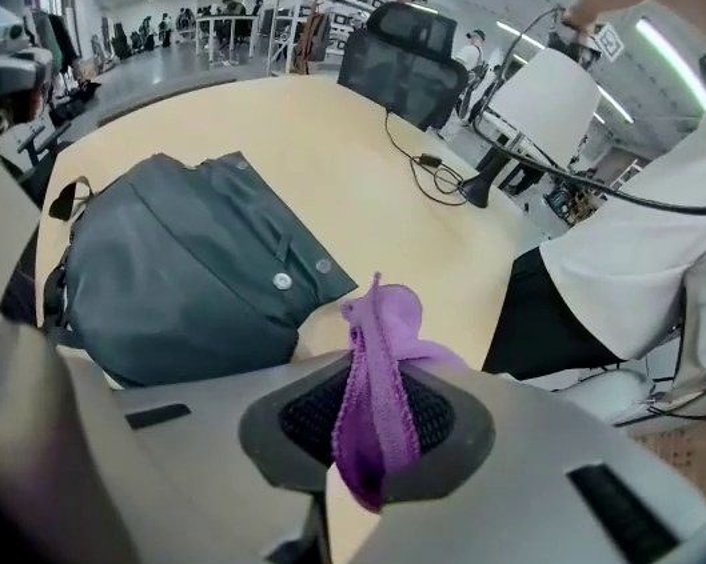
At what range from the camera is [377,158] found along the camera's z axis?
401mm

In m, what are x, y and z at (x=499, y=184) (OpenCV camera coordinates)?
(1.809, -1.175, 1.926)

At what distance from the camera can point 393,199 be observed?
1.141 ft

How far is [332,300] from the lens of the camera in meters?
0.227

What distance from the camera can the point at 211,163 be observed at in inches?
10.18

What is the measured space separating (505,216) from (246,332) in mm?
615

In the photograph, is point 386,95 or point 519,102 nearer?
point 519,102

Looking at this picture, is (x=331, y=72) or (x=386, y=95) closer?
(x=386, y=95)

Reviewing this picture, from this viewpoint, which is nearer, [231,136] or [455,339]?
[455,339]

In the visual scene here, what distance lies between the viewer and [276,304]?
201 millimetres

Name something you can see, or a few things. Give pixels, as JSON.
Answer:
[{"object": "cloth", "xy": [379, 380]}, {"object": "backpack", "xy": [179, 272]}]

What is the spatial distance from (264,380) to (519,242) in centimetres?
58.6

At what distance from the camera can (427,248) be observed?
1.032 feet

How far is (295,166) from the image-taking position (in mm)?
328

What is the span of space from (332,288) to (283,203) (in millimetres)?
147

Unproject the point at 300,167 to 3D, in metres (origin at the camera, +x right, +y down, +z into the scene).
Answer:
(-0.099, -0.206, 0.329)

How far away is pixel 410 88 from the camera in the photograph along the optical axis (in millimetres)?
528

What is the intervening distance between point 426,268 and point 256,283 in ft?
0.763
